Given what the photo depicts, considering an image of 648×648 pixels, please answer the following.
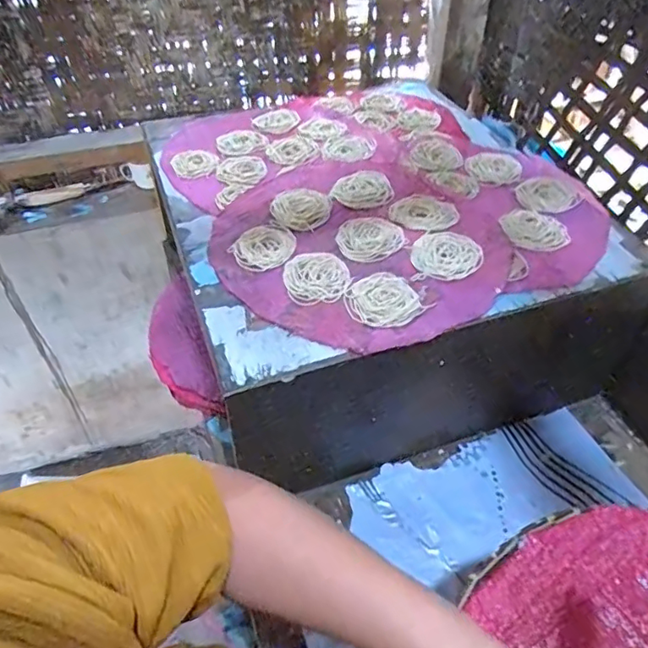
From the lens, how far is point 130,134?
1.039 metres

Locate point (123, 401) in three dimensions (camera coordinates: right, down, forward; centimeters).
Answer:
(-53.3, 20.4, 141.1)

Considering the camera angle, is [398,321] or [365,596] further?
[398,321]

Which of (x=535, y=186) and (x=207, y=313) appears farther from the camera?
(x=535, y=186)

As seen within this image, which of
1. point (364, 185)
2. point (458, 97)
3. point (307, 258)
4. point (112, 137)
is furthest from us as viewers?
point (458, 97)

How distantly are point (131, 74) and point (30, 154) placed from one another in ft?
0.836

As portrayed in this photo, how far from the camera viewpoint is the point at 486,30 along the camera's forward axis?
3.491 feet

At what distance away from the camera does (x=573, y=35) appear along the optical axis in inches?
35.78

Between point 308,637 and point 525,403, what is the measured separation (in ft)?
1.296

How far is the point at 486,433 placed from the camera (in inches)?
29.07

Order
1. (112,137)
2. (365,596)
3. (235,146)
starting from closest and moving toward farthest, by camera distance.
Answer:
1. (365,596)
2. (235,146)
3. (112,137)

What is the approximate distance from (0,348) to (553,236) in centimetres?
113.7

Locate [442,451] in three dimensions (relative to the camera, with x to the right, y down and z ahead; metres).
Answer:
(0.156, 0.168, 0.735)

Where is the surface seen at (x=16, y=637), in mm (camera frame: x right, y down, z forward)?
(-124, 126, 216)

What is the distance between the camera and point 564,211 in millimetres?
697

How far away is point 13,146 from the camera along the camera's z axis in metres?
0.995

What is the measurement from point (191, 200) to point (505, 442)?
0.532 metres

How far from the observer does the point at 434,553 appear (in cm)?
63.1

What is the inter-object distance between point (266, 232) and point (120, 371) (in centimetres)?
84.4

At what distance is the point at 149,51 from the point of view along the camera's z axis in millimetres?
1010

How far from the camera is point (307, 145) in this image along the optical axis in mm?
808

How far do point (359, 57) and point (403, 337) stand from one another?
2.750ft

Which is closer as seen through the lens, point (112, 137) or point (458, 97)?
point (112, 137)
